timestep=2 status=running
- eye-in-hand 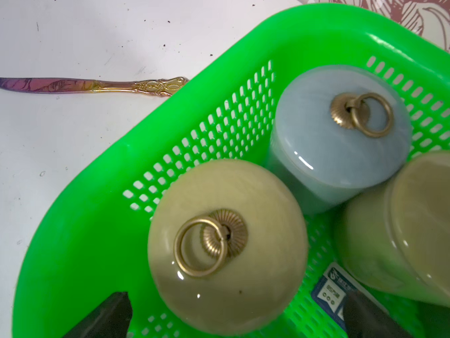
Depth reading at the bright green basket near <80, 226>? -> 4.5in
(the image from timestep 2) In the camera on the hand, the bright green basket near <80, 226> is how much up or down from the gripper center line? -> 0.6in up
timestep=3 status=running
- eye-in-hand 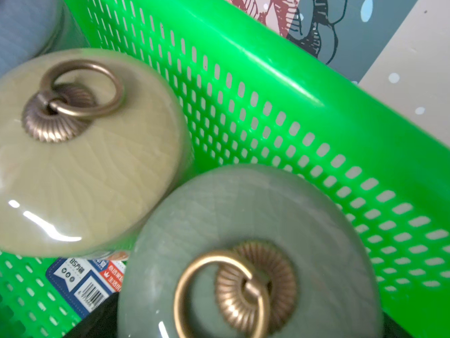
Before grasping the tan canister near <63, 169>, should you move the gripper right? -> no
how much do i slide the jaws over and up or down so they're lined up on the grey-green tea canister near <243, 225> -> 0.1in right, 1.8in up
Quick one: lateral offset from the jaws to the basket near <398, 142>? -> 2.3in right
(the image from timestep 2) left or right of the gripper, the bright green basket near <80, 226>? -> left
